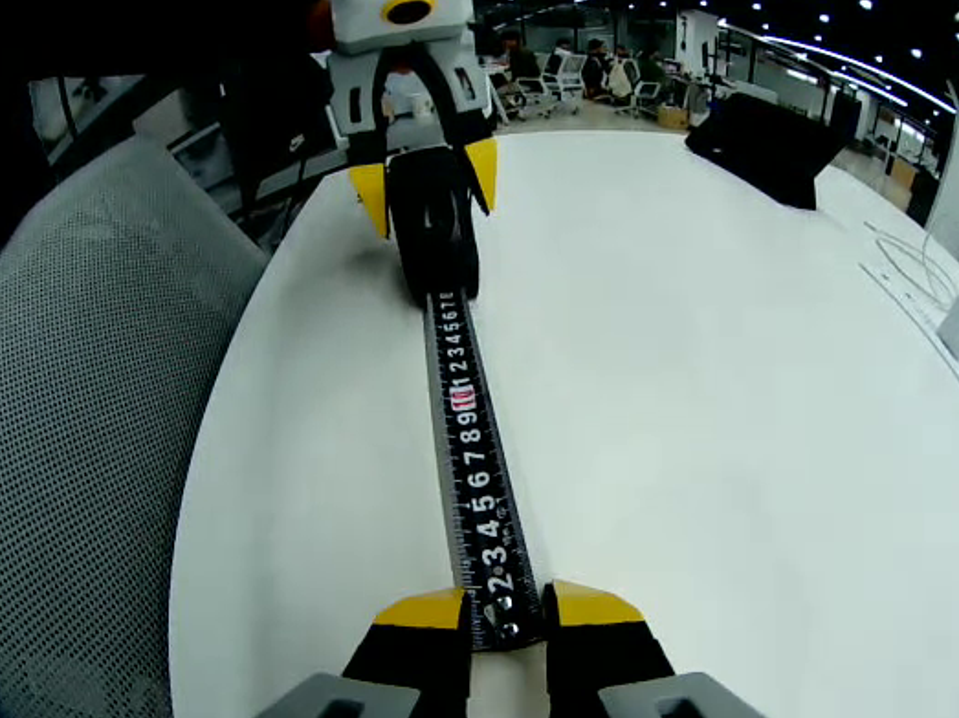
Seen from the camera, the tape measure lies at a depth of 12.3 cm.
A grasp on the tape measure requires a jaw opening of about 2.6 cm.
